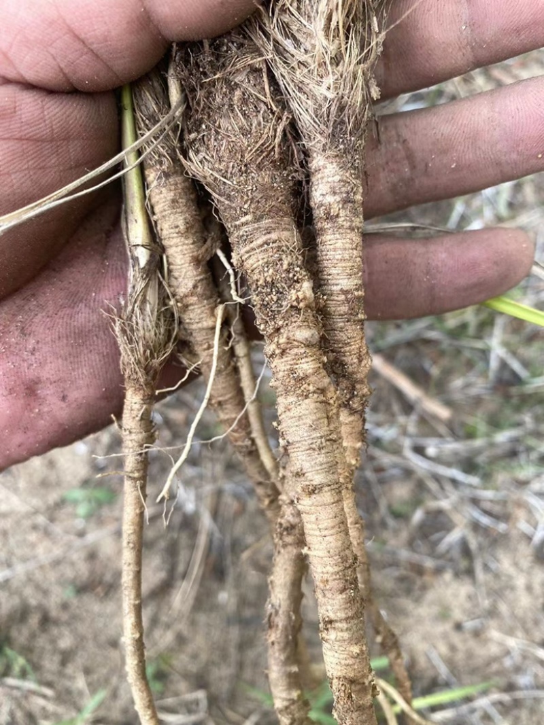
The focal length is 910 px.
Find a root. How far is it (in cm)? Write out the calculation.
Position in the image: (141, 382)
Edges: (128, 90), (141, 721)
Size in pixels = sqrt((141 - 128)^2 + (721 - 90)^2) = 631 px
Physical size: about 11.8 cm
Distance = focal length * physical size / size in pixels = 910 * 11.8 / 631 = 17.0 cm
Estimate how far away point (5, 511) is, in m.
0.23
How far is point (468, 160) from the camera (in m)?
0.18
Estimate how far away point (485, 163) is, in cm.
18.4
